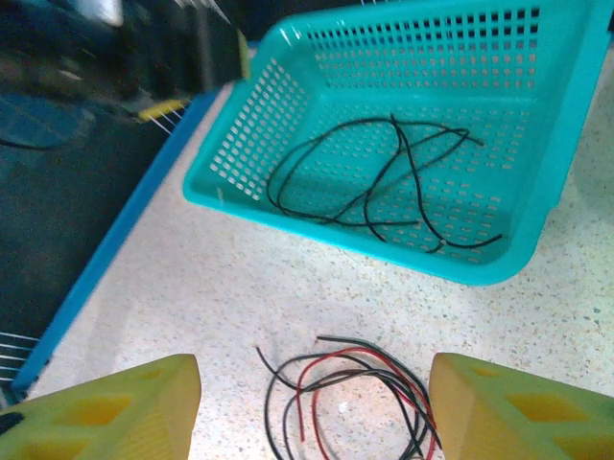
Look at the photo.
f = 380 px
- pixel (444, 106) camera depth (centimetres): 41.8
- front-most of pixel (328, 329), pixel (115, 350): pixel (328, 329)
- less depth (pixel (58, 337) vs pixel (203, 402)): pixel (203, 402)
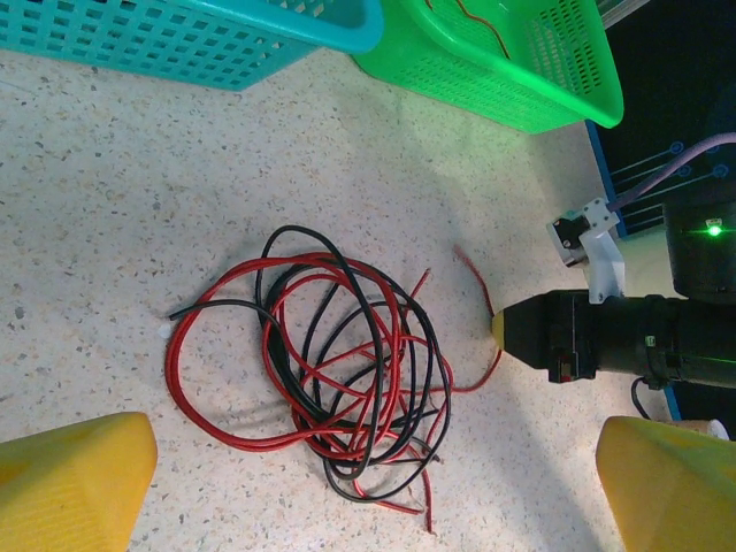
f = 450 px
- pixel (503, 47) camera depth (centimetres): 56.1
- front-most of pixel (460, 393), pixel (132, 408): pixel (132, 408)
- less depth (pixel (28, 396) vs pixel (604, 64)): pixel (28, 396)
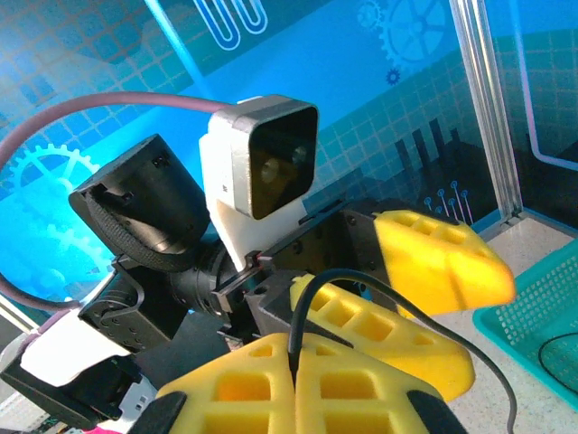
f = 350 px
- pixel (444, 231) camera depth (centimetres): 16.0
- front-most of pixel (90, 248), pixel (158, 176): pixel (158, 176)
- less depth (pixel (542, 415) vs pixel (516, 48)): pixel (542, 415)
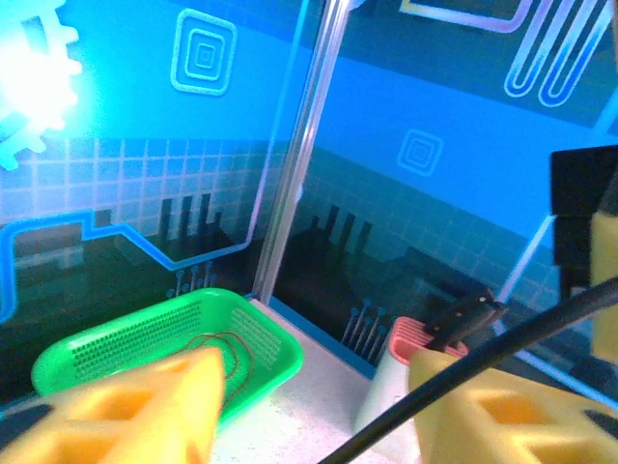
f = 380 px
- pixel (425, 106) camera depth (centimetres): 68.6
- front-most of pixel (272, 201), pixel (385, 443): pixel (385, 443)
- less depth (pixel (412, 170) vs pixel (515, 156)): pixel (515, 156)
